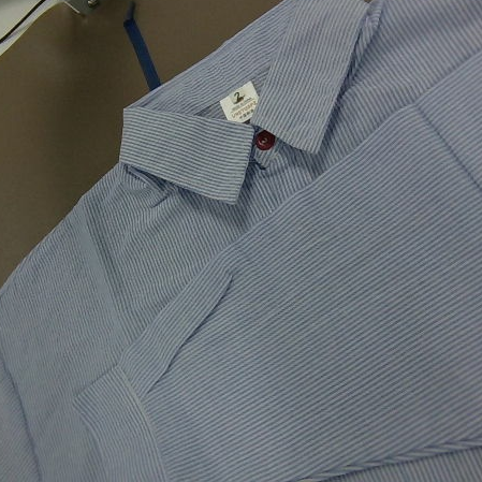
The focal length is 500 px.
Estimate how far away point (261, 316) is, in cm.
30.8
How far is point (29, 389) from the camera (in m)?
0.375
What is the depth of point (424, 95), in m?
0.286
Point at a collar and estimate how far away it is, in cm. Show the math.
Position in the image: (237, 129)
Edge pixels: (157, 175), (357, 33)
Span in pixels = √((357 − 157)² + (175 − 33)²) = 245 px
Real span ≈ 15.5 cm
Distance from the camera = focal length × real span ÷ span in pixels = 500 × 15.5 ÷ 245 = 31.6 cm
